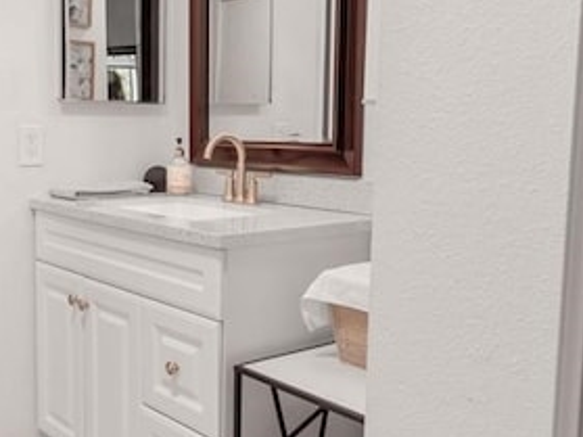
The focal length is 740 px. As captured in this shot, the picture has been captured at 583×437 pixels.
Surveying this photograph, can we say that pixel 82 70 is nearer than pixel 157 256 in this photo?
No

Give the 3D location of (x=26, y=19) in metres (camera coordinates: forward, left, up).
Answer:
(2.08, 0.78, 0.59)

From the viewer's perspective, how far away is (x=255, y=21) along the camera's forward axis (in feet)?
7.04

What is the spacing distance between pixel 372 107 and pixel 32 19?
40.5 inches

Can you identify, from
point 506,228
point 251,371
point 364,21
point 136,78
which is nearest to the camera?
point 506,228

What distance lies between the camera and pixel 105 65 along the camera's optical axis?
2.26 m

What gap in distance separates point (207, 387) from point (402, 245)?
894mm

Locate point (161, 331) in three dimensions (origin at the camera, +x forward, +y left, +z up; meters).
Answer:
(1.73, 0.31, -0.27)

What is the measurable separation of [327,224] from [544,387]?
1051mm

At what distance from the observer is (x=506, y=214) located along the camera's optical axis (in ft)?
2.52

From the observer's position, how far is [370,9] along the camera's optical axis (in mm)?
1888

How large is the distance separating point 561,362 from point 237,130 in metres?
1.60

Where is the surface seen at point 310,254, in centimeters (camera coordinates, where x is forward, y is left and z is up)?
(176, -4, -8)

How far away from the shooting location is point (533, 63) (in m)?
0.73

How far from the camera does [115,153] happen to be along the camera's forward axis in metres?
2.35

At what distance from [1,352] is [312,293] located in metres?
1.10

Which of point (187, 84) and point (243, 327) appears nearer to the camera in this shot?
point (243, 327)

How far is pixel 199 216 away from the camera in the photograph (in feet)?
6.49

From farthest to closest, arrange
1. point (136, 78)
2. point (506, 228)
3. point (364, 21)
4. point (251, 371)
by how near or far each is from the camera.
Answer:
point (136, 78), point (364, 21), point (251, 371), point (506, 228)

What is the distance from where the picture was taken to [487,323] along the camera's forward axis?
0.79 metres

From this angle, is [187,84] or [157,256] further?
[187,84]

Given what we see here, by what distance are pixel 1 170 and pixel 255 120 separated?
764mm

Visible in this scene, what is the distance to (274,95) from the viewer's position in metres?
2.13
